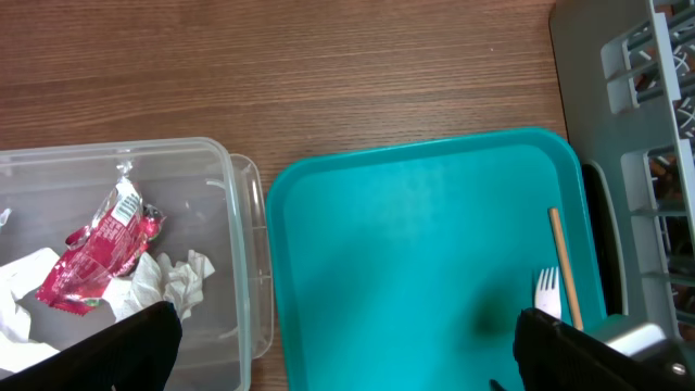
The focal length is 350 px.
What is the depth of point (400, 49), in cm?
35.5
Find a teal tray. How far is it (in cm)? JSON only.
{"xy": [414, 244], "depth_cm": 34.1}
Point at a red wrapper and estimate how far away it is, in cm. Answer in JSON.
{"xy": [106, 244], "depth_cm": 29.7}
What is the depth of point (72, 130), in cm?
33.8
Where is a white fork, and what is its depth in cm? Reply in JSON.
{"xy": [546, 300], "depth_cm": 33.6}
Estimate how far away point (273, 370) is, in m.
0.332
